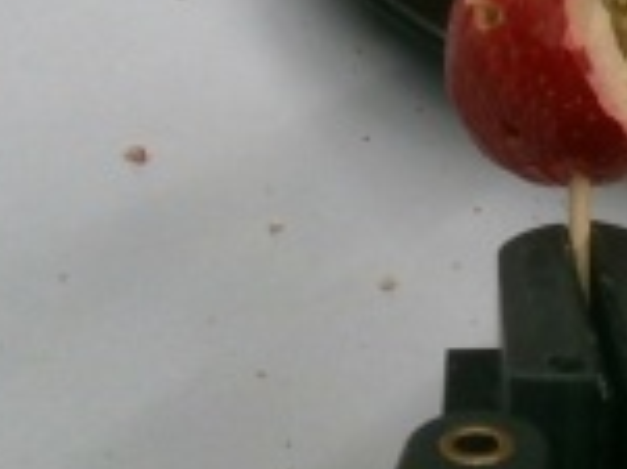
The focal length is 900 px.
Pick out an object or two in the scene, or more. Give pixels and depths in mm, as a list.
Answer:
- red cored fruit (570, 43): 76 mm

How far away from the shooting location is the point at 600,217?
0.171m

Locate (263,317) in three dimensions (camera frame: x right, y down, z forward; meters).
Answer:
(-0.008, 0.014, 0.161)

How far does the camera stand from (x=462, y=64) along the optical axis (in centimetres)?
8.6

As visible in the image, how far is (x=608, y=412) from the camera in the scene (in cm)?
7.7

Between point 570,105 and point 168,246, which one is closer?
point 570,105

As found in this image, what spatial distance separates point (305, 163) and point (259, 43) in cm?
3.6

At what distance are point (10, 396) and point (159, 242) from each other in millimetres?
36

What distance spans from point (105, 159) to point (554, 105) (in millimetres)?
121

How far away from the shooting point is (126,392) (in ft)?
0.505

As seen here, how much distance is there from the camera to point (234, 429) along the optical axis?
14.9cm

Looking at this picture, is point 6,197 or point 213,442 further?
point 6,197

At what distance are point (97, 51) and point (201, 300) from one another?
0.068 m

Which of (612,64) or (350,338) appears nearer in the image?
(612,64)

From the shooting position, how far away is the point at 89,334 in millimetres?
161

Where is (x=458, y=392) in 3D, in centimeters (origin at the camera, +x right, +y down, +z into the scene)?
(1.4, 1.5, 8.6)

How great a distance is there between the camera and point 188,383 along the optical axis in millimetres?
154

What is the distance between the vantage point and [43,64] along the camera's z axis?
7.88 inches
